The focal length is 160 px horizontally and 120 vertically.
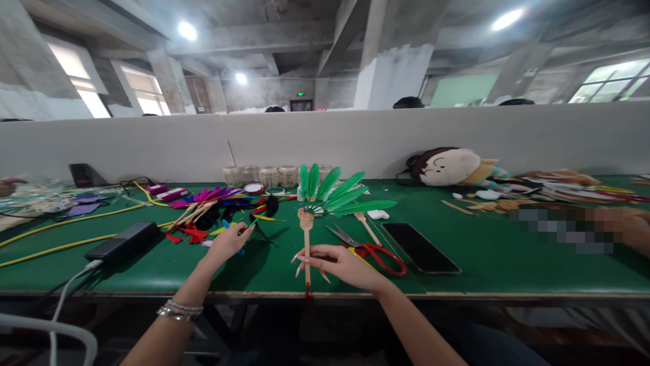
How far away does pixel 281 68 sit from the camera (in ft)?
16.165

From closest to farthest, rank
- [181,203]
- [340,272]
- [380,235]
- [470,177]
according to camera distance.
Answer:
[340,272] → [380,235] → [181,203] → [470,177]

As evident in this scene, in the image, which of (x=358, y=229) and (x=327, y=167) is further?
(x=327, y=167)

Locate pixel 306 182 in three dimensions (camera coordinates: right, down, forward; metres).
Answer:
(-0.035, 0.000, 0.298)

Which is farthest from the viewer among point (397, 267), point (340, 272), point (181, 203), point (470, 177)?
point (470, 177)

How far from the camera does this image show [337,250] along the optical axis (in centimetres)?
27.8

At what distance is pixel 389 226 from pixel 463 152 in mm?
510

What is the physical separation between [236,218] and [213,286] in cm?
24.0

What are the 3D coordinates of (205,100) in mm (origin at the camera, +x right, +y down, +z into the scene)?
(-4615, -4296, 5558)

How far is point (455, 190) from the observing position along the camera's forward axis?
80.9cm

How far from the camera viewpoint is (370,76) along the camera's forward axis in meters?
1.840

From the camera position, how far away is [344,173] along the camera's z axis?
809 mm

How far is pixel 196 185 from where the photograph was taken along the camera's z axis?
73.3cm

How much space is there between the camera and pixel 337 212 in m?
0.285

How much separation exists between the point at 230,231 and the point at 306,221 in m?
0.186

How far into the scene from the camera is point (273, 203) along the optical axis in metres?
0.563

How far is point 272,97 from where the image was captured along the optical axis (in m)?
6.337

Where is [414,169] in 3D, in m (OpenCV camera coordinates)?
(0.375, -0.078, 0.829)

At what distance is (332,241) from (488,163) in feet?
2.499

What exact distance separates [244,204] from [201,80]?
747.0 centimetres

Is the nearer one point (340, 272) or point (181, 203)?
point (340, 272)

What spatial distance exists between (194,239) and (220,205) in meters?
0.182

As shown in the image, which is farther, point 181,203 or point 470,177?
point 470,177
